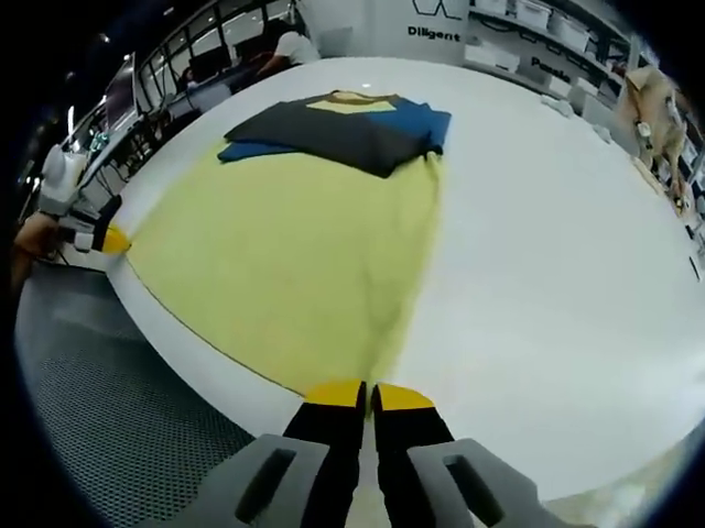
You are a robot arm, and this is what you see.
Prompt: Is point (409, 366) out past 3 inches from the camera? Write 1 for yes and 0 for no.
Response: 1

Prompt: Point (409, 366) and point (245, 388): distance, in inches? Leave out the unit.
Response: 4.0

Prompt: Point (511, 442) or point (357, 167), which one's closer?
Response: point (511, 442)

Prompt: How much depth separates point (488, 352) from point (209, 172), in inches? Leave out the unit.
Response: 4.6

